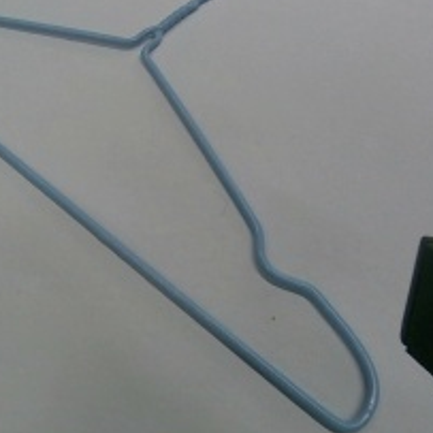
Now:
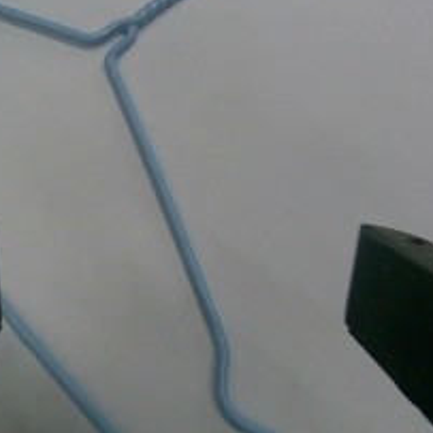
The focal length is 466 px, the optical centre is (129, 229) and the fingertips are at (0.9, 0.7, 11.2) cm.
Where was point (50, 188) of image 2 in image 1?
[111, 141]
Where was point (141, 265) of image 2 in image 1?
[186, 183]
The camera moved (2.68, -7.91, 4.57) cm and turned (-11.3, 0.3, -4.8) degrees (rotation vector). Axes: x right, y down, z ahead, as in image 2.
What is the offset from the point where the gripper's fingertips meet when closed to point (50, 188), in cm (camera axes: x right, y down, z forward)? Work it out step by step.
Same point in image 1: (111, 141)
Lens distortion: small
With the camera's turn undone = (111, 141) rotated by (11.3, -0.3, 4.8) degrees = (119, 39)
Shift in y = 39 - 188 = -149 px
Pixels from centre = 39 - 229 = -190 px
Depth = (focal length * move down - pixels from centre * move ahead) / shift = (466 * (-7.91) - (-190) * 4.57) / (-149) = (-3686.06 - (-868.3)) / (-149) = -2817.76 / (-149) = 18.9 cm
Right of the camera = (x - centre x) * depth / focal length = (50 - 129) * 18.9 / 466 = -3.2 cm
Down from the camera = (y - centre y) * depth / focal length = (188 - 229) * 18.9 / 466 = -1.7 cm
Offset = (right, down, depth) - fingertips = (-3.2, -1.7, 18.9) - (0.9, 0.7, 11.2) = (-4.1, -2.4, 7.7) cm
Is that point where the fingertips would close? no
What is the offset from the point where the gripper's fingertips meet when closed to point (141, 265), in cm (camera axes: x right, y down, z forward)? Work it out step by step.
Same point in image 1: (186, 183)
Lens distortion: small
With the camera's turn undone = (186, 183) rotated by (11.3, -0.3, 4.8) degrees = (193, 92)
Shift in y = 92 - 265 = -173 px
Pixels from centre = 92 - 229 = -137 px
Depth = (focal length * move down - pixels from centre * move ahead) / shift = (466 * (-7.91) - (-137) * 4.57) / (-173) = (-3686.06 - (-626.09)) / (-173) = -3059.97 / (-173) = 17.7 cm
Right of the camera = (x - centre x) * depth / focal length = (141 - 129) * 17.7 / 466 = 0.5 cm
Down from the camera = (y - centre y) * depth / focal length = (265 - 229) * 17.7 / 466 = 1.4 cm
Offset = (right, down, depth) - fingertips = (0.5, 1.4, 17.7) - (0.9, 0.7, 11.2) = (-0.4, 0.7, 6.5) cm
Is that point where the fingertips would close? no
